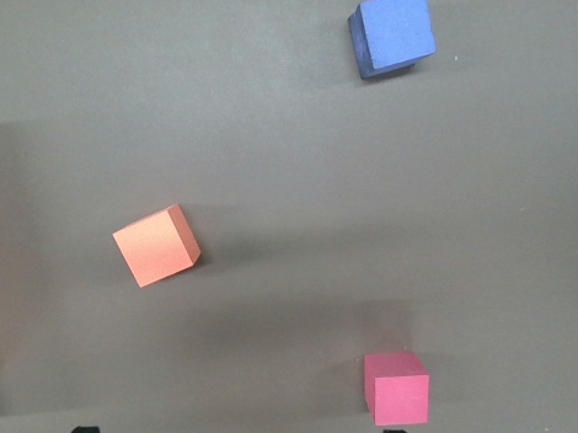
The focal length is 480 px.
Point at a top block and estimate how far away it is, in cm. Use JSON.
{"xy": [390, 26], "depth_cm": 42.1}
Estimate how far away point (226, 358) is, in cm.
56.3
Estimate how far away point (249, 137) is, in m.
0.501
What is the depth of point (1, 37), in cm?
47.4
